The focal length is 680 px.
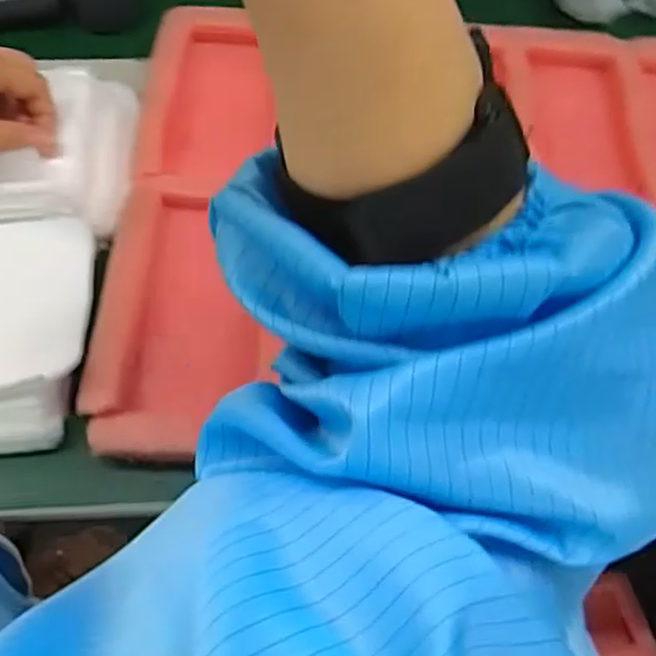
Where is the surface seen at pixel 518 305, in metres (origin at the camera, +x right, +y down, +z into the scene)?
(0.047, -0.006, 0.175)

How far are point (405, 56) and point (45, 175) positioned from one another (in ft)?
1.051

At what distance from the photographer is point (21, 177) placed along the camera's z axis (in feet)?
1.322

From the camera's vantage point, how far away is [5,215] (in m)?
0.394

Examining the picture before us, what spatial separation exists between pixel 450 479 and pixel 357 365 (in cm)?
3.8

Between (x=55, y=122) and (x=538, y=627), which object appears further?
(x=55, y=122)

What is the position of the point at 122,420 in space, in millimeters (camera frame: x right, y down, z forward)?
(-110, 49, 358)

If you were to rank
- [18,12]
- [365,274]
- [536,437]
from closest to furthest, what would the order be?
1. [365,274]
2. [536,437]
3. [18,12]

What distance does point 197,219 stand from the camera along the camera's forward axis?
0.441 metres

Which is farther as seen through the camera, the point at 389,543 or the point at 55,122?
the point at 55,122

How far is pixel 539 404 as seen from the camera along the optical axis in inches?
7.34

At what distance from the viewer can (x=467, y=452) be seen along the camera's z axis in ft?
0.609

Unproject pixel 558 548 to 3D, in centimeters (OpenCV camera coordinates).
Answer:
(6.2, 5.9, 19.6)

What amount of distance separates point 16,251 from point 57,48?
20.3cm

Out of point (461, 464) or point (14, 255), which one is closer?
point (461, 464)

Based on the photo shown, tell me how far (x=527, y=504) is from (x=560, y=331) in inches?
1.93

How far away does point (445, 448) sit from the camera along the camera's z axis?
18.4 centimetres

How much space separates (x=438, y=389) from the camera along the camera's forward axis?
178 millimetres

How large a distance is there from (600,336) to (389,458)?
6.3 cm

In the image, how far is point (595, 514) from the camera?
0.639 feet

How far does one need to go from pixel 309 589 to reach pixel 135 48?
45.1cm

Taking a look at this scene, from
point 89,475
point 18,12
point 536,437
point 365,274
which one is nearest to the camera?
point 365,274

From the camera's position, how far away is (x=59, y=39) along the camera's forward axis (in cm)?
51.0
